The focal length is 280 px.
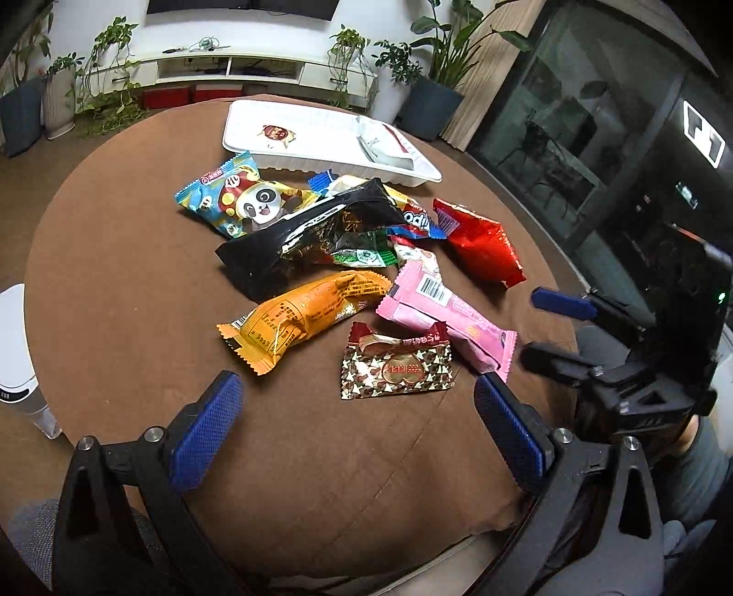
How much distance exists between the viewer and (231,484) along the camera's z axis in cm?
12.2

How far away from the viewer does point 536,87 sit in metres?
1.804

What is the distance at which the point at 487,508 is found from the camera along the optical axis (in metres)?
0.153

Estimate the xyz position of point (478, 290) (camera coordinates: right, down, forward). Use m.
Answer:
(0.134, -0.006, 0.296)

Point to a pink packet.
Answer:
[440, 312]

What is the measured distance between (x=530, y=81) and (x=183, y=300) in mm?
3248

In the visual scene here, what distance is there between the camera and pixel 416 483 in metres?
0.156

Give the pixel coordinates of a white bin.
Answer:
(19, 349)

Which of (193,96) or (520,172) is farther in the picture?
(520,172)

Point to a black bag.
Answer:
(316, 234)

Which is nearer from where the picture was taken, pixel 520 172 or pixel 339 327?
pixel 339 327

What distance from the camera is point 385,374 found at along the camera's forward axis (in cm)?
18.8

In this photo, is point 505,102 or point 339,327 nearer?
point 339,327

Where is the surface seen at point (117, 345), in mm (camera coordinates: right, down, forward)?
(-168, 34, 142)

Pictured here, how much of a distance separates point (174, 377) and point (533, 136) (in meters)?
3.112

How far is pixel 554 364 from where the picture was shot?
161mm

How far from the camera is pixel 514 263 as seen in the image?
0.828 feet

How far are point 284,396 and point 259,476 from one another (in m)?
0.055

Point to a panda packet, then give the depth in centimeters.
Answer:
[238,197], 19.8 centimeters

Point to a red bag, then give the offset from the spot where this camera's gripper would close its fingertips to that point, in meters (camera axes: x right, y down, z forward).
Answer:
(481, 248), offset (0.124, -0.083, 0.133)

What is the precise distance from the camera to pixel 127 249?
0.186 m

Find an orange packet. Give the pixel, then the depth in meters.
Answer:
[303,317], 0.174 meters

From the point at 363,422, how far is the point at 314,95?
7.375ft
